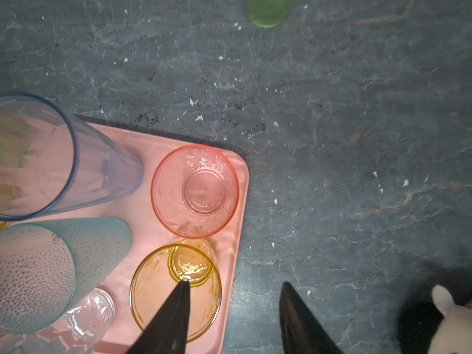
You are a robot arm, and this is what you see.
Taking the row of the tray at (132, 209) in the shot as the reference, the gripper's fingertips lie below it.
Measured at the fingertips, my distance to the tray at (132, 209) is 23 centimeters.
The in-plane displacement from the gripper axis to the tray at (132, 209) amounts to 14 centimeters left and 7 centimeters down.
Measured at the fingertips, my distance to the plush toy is 29 centimeters.
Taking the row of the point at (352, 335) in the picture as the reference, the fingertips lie above it.
